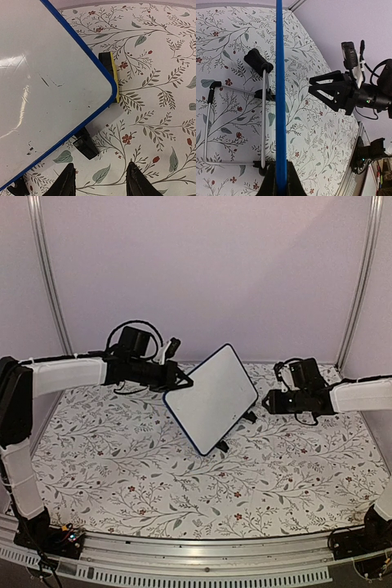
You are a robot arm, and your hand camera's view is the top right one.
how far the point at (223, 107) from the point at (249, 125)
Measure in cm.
Approximately 6.4 cm
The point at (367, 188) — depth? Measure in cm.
Approximately 57.1 cm
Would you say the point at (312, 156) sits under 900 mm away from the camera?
Yes
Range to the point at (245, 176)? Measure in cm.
Approximately 22.3 cm
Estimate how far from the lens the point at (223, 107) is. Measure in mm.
Approximately 239 mm
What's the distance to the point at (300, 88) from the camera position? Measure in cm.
Approximately 42.5 cm
